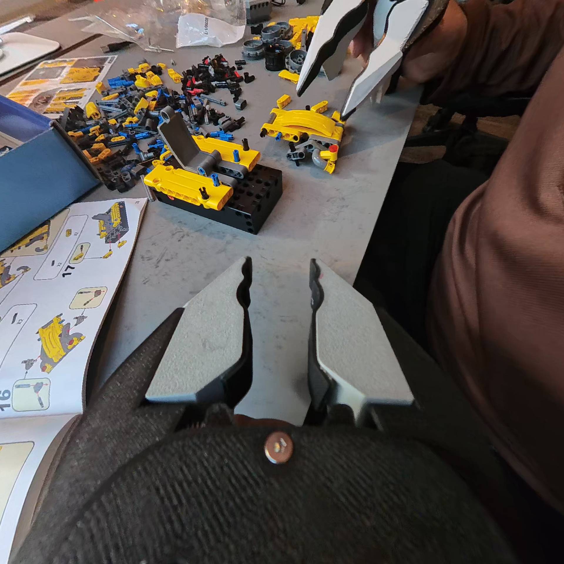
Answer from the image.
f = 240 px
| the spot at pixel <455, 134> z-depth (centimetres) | 100.4 |
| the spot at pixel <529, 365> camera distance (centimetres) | 15.8 |
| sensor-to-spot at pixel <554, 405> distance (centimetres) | 14.6 |
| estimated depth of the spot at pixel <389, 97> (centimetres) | 30.1 |
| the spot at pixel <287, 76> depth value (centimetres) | 32.6 |
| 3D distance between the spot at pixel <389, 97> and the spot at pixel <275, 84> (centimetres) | 15.4 |
